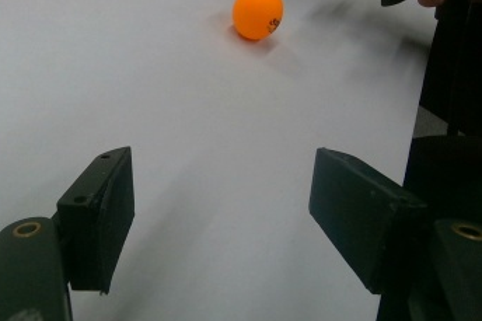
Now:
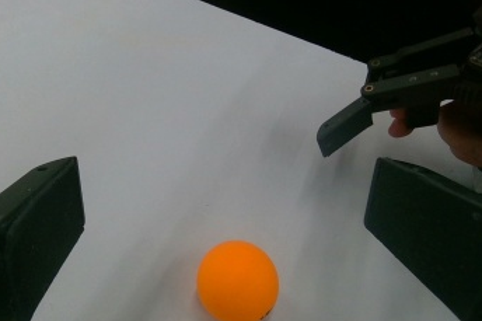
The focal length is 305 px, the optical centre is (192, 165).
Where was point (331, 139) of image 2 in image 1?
moved
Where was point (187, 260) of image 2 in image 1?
[224, 17]
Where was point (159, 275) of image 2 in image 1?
[207, 17]
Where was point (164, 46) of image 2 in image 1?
out of view
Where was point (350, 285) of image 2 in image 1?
[328, 55]
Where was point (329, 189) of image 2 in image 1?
[325, 17]
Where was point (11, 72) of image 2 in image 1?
out of view
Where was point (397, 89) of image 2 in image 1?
moved
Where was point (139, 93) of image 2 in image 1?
out of view
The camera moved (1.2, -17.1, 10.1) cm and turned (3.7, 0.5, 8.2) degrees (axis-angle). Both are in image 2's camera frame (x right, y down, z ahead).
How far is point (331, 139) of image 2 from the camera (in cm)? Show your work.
Match in image 1: it moved, so can't triangulate
Depth ~ 20.1 cm
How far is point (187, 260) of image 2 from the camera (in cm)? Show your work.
Match in image 1: (224, 17)
Lens distortion: small
With the camera's turn undone = (224, 17) rotated by (-3.7, -0.5, -8.2) degrees = (201, 38)
Parallax in y = 38 - 260 = -222 px
Pixels from centre = 38 - 165 = -127 px
Depth = (focal length * move down - pixels from centre * move ahead) / parallax = (305 * (-17.1) - (-127) * 10.1) / (-222) = (-5215.5 - (-1282.7)) / (-222) = -3932.8 / (-222) = 17.7 cm
